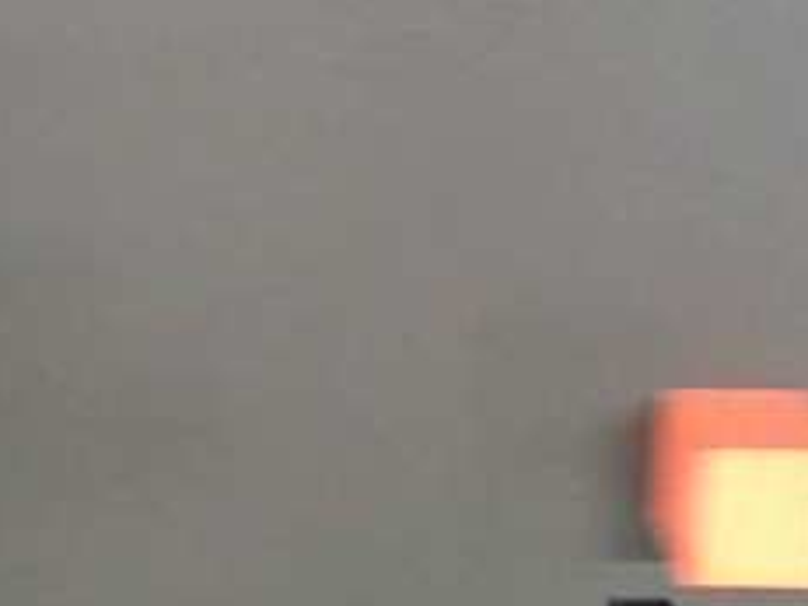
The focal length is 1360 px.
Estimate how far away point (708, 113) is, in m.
0.57
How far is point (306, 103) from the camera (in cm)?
57.8
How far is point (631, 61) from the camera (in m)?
0.57
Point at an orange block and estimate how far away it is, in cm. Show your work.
Pixel: (757, 464)
Opposite edges: (757, 390), (757, 586)
Span in the image = 586 - 390 = 196 px
True span ~ 8.3 cm
Depth = focal length * true span / span in the image = 1360 * 8.3 / 196 = 57.6 cm
